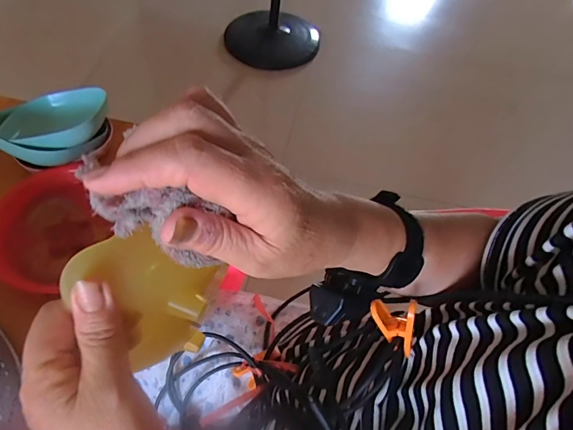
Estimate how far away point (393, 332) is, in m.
0.309
